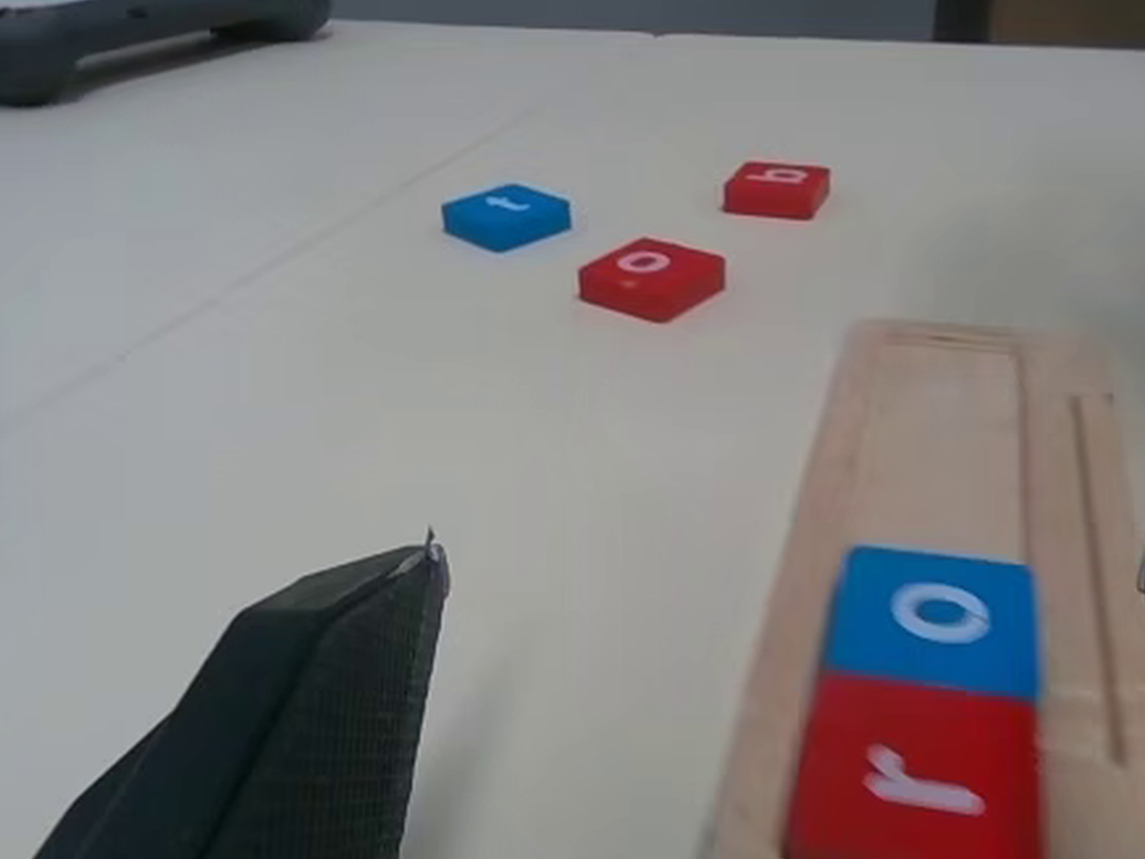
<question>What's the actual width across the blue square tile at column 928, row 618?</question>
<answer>0.031 meters</answer>
